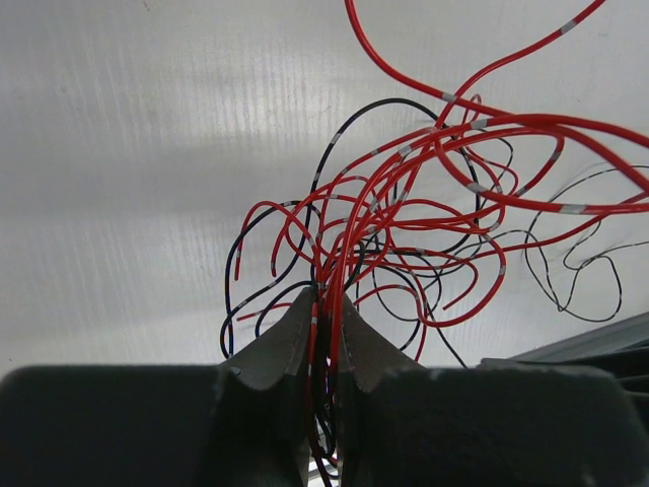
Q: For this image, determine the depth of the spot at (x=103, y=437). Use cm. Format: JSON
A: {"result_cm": 3}
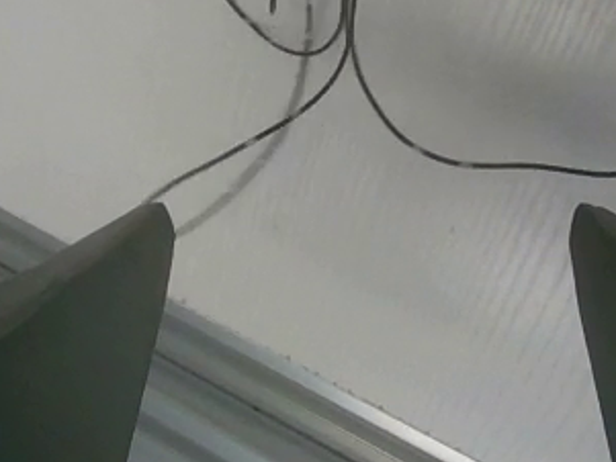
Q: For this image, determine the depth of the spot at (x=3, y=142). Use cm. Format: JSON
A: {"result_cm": 33}
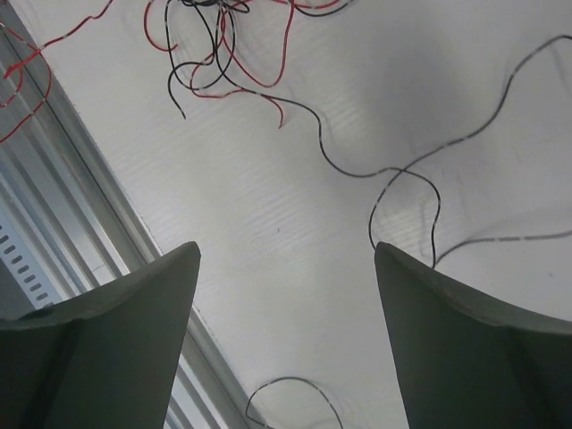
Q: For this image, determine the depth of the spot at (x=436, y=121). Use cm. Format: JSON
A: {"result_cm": 22}
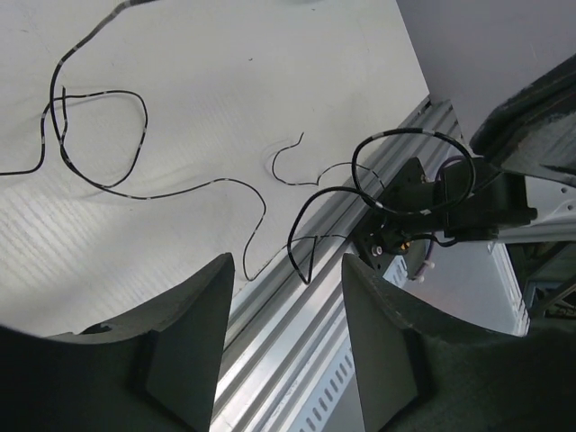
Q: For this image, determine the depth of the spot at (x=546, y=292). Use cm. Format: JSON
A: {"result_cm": 265}
